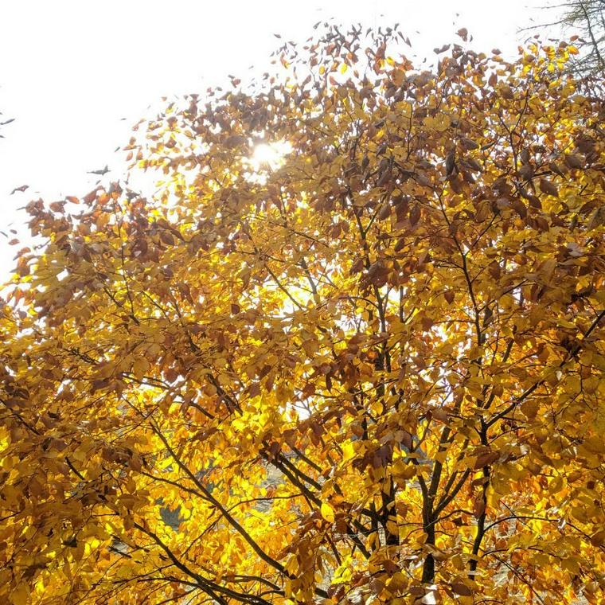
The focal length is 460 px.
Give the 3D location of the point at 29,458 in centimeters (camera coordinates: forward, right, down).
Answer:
(226, -134, 77)

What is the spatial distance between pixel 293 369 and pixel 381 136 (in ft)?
6.45

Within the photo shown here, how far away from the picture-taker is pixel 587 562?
2.28 m

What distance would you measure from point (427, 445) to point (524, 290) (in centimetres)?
227

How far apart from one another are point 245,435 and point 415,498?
227 centimetres

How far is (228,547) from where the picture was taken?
3918mm

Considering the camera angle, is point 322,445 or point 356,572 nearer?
point 356,572

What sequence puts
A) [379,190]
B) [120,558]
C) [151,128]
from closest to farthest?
[379,190] → [120,558] → [151,128]

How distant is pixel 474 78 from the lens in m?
4.31

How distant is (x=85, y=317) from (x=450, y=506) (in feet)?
12.4

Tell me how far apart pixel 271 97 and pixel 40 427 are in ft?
9.59

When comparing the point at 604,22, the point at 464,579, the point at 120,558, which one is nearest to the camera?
the point at 464,579

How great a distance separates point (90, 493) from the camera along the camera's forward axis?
212 cm

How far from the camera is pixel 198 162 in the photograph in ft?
12.7

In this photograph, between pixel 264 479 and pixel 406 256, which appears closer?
pixel 406 256

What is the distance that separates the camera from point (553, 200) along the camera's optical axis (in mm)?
3408

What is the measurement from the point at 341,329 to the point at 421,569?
202cm

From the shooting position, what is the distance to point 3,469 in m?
2.35

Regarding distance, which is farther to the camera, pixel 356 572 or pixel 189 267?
pixel 189 267

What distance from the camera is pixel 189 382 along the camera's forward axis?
280cm

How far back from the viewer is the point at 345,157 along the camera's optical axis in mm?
3119

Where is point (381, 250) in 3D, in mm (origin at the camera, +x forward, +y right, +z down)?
(3383, 584, -384)

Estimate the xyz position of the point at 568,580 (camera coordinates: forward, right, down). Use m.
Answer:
(3.67, 2.13, 2.22)
